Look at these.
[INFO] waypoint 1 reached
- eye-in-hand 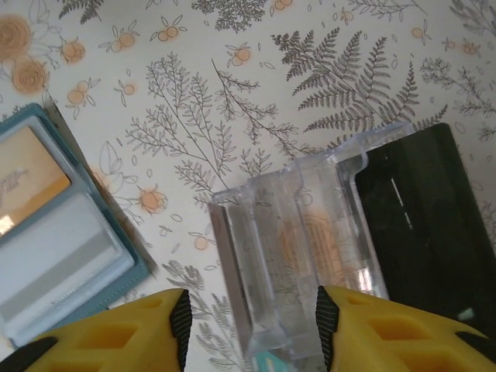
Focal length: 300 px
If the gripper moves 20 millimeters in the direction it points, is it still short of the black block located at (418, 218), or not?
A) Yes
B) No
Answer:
A
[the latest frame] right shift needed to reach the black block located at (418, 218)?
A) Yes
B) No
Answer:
A
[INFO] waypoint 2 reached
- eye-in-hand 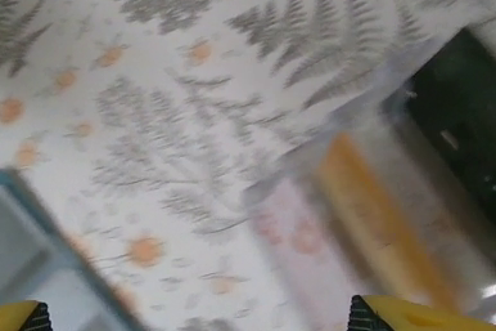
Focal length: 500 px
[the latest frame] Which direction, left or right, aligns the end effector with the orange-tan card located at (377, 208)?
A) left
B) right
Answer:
B
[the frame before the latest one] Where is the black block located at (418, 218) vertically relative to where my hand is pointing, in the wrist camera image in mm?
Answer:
Up: 4 millimeters.
